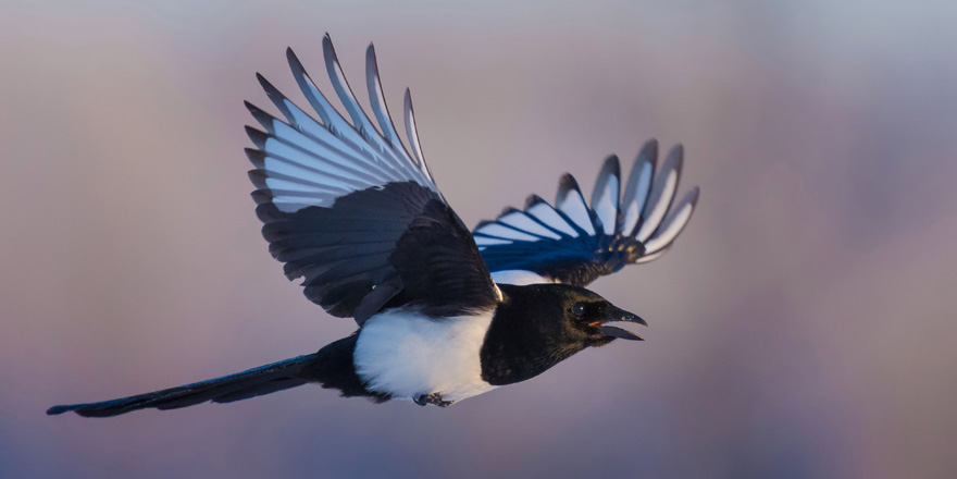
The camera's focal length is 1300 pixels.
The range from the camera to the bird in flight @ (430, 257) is 39.8 inches.
